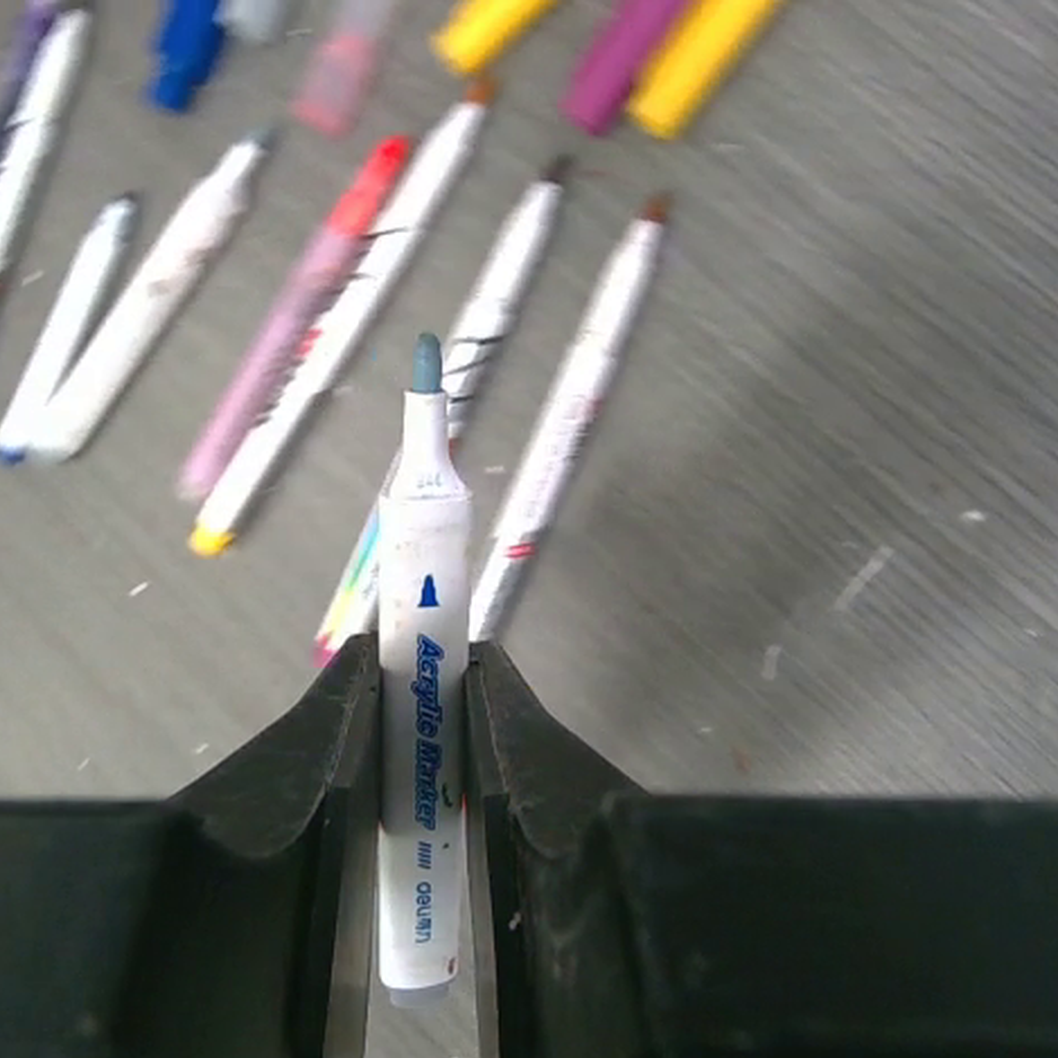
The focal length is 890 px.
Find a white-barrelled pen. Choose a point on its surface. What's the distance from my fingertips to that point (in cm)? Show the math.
Where the fingertips would meet: at (423, 658), depth ≈ 14.9 cm
White-barrelled pen: at (95, 265), depth ≈ 23.9 cm
Ahead = object depth − fingertip depth = 23.9 − 14.9 = 9.0 cm
Right of the fingertips ≈ -9.0 cm
Down from the fingertips ≈ -9.5 cm
Straight-line distance = √(ahead² + right² + down²) = √(9.0² + (-9.0)² + (-9.5)²) = 15.9 cm
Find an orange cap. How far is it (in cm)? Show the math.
Pixel: (355, 208)
Edges: (342, 233), (400, 136)
Size in pixels = √((400 − 342)² + (233 − 136)²) = 113 px
Actual size ≈ 2.6 cm
Depth = focal length × actual size ÷ size in pixels = 890 × 2.6 ÷ 113 = 20.5 cm
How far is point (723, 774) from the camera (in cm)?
20.6
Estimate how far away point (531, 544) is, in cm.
20.9
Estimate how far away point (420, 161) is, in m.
0.205
